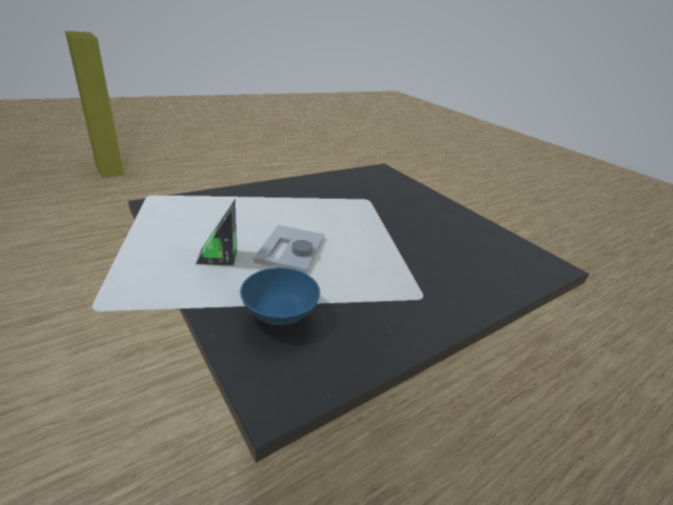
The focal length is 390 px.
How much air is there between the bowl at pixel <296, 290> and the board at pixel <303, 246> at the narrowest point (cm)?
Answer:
6
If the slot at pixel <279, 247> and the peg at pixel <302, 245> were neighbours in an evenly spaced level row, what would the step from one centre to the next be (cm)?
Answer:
5
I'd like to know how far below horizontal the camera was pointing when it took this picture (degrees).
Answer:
32
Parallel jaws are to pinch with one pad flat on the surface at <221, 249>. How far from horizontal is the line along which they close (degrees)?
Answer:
0
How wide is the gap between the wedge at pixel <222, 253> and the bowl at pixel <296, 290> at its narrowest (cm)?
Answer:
10
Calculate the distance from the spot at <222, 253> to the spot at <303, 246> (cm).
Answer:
16
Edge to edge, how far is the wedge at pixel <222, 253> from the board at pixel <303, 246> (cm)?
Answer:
4
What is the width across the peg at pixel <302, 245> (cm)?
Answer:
4
